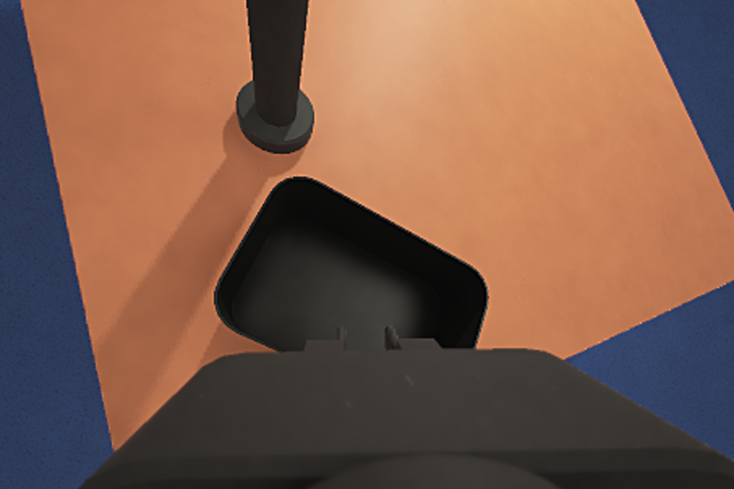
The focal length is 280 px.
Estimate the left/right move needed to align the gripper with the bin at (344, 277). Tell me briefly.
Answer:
0.4in left or so.
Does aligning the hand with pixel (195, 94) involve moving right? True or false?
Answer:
False
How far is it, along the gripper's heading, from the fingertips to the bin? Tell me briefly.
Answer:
Roughly 7.7in.
